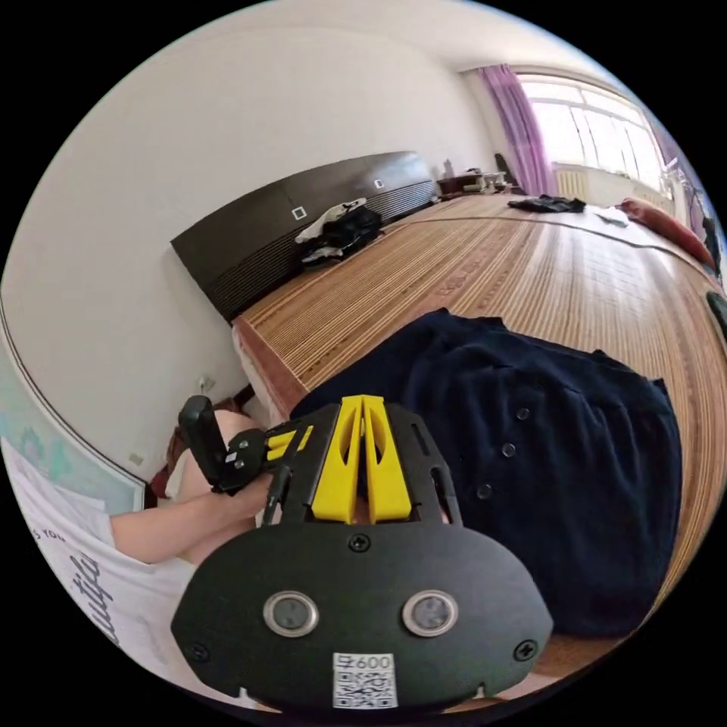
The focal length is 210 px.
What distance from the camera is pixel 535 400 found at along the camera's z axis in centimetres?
23.9

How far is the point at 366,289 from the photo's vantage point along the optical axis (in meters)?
0.68

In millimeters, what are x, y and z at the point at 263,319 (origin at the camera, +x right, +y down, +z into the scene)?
(-440, -238, 865)

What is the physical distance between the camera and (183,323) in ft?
3.73

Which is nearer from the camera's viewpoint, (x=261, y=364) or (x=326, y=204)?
(x=261, y=364)

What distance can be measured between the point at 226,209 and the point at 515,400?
1.71m

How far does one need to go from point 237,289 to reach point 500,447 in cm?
154.6

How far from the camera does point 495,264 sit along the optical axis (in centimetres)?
51.9

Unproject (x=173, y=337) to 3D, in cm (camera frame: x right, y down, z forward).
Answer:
(-130.6, -25.4, 112.0)

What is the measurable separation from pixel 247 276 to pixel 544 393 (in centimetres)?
156.8

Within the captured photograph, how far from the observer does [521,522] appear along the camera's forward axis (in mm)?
157

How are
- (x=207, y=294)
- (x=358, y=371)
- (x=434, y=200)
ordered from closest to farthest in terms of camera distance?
(x=358, y=371)
(x=207, y=294)
(x=434, y=200)

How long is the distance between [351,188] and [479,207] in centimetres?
100.9

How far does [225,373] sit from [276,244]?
1017 millimetres

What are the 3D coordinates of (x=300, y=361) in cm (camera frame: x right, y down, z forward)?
(-15.7, -3.2, 52.0)

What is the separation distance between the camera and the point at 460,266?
575mm

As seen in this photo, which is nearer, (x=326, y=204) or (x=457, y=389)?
(x=457, y=389)

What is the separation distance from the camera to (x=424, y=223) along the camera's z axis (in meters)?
1.07

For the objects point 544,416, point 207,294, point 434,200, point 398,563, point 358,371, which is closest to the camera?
point 398,563

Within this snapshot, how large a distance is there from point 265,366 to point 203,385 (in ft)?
4.15

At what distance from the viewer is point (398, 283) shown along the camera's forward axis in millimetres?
634

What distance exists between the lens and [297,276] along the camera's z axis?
125.4cm

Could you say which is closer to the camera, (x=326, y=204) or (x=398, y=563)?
(x=398, y=563)
